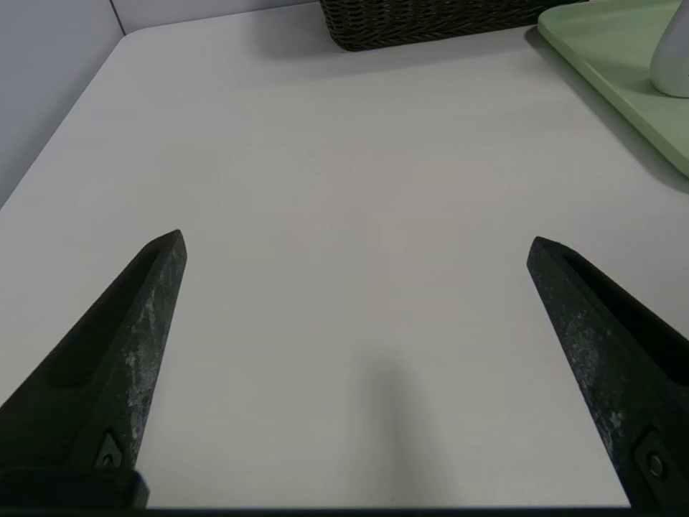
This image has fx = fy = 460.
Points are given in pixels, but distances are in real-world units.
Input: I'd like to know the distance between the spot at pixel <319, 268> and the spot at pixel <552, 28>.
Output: 333 mm
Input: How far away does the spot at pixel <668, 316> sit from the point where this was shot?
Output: 202 mm
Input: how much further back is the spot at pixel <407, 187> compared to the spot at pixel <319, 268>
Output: 40 mm
